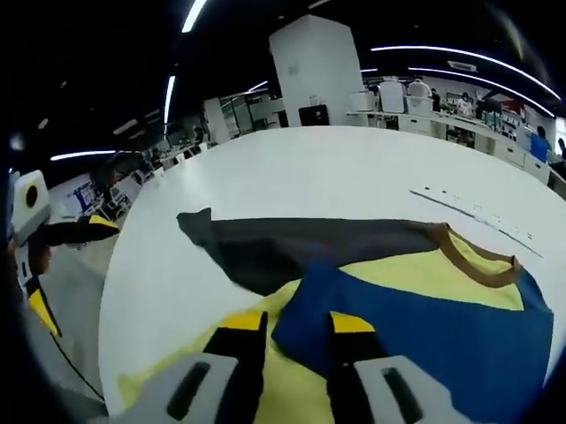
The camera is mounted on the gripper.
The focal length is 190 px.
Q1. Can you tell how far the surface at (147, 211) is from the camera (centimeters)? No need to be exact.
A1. 48 centimeters

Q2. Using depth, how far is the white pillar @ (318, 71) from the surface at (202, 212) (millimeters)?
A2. 2775 millimeters

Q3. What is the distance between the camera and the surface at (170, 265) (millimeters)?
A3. 236 millimeters

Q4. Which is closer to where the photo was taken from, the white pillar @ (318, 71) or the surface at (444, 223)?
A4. the surface at (444, 223)

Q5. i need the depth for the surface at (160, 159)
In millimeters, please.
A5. 3826 millimeters

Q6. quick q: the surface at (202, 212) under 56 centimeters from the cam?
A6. yes

